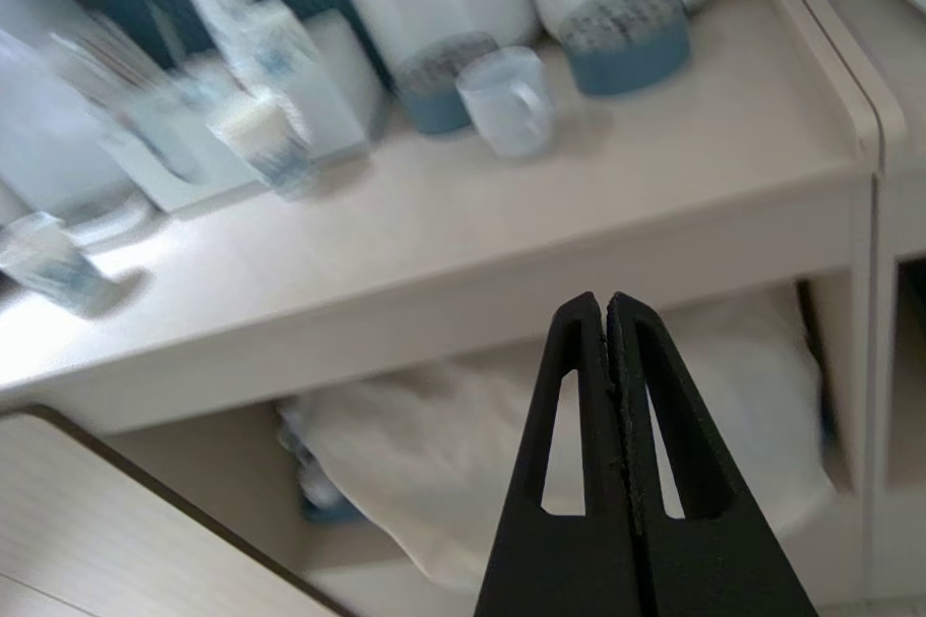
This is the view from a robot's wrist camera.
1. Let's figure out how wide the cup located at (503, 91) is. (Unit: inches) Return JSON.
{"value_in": 2.8}
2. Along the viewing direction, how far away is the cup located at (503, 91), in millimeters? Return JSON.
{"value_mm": 553}
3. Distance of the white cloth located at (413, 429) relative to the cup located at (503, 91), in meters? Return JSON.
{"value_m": 0.509}
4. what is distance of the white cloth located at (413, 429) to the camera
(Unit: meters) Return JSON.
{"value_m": 0.917}
